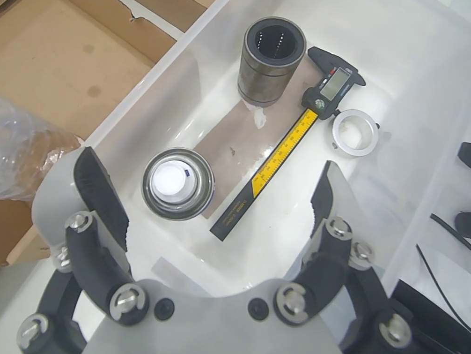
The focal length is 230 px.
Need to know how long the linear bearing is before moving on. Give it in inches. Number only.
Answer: 3.3
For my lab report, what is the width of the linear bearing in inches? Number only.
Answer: 1.8
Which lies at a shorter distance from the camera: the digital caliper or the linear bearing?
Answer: linear bearing
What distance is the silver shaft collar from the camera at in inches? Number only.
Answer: 9.2
